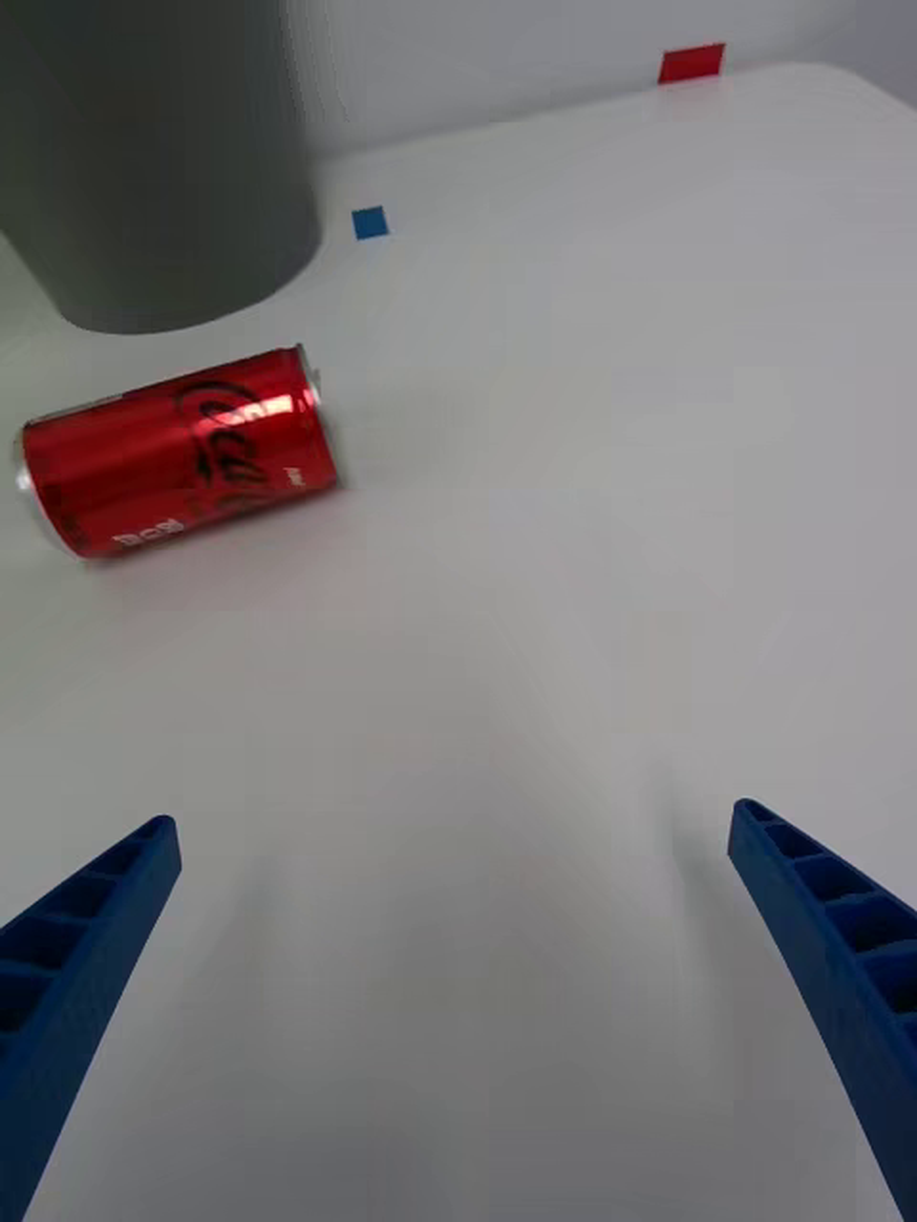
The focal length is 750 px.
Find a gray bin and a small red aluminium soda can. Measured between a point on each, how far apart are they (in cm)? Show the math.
Gray bin: at (125, 163), depth ~ 31.8 cm
Small red aluminium soda can: at (163, 461), depth ~ 25.2 cm
Gap in the image plane ~ 14.8 cm
Depth gap = 31.8 - 25.2 = 6.6 cm
Distance = sqrt(gap in the image plane**2 + depth gap**2) = sqrt(14.8**2 + 6.6**2) = 16.2 cm
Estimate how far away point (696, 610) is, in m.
0.24
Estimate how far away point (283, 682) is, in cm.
24.2
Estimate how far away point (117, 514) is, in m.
0.26
